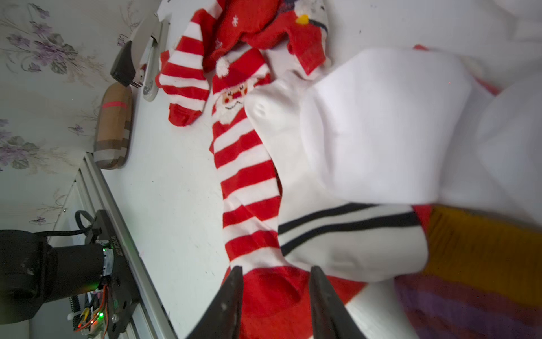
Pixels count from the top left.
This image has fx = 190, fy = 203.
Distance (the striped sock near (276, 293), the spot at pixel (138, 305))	8.9 inches
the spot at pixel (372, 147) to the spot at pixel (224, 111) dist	6.3 inches
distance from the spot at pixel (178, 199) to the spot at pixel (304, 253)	7.6 inches
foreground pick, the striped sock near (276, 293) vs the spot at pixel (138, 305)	the striped sock near (276, 293)
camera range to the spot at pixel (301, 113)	5.2 inches
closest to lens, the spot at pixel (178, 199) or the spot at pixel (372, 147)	the spot at pixel (372, 147)
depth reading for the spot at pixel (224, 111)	8.3 inches
